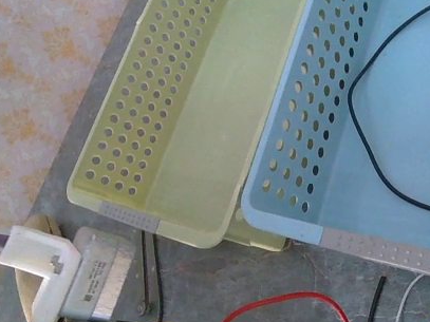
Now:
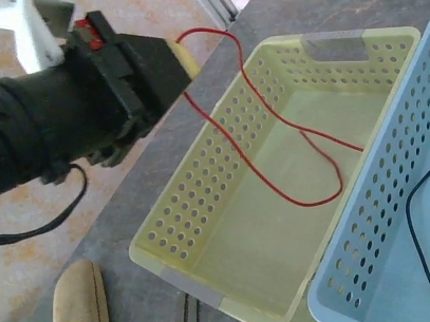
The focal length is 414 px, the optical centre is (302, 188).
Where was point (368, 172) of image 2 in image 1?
[294, 61]
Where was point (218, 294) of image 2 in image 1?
[154, 218]
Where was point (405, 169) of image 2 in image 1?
[342, 57]
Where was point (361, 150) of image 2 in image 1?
hidden
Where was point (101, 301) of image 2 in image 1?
hidden
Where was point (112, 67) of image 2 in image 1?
moved
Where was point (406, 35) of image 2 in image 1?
out of view
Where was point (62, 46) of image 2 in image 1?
out of view
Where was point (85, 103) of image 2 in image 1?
moved
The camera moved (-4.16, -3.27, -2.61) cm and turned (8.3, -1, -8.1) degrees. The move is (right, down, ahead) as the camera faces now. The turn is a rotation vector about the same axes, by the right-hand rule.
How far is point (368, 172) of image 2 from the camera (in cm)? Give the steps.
Same point in image 1: (294, 61)
Lens distortion: small
With the camera's turn undone = (294, 61) rotated by (-8.3, 1, 8.1) degrees = (315, 125)
Shift in x = 315 - 368 = -53 px
Pixels from centre = 315 - 302 = 13 px
Depth = (focal length * move right - pixels from centre * move ahead) / shift = (414 * (-4.16) - 13 * (-2.61)) / (-53) = (-1722.24 - (-33.93)) / (-53) = -1688.31 / (-53) = 31.9 cm
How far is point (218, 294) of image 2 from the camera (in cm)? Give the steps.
Same point in image 1: (154, 218)
Lens distortion: small
With the camera's turn undone = (154, 218) rotated by (-8.3, 1, 8.1) degrees = (153, 258)
Shift in x = 153 - 218 = -65 px
Pixels from centre = 153 - 302 = -149 px
Depth = (focal length * move right - pixels from centre * move ahead) / shift = (414 * (-4.16) - (-149) * (-2.61)) / (-65) = (-1722.24 - 388.89) / (-65) = -2111.13 / (-65) = 32.5 cm
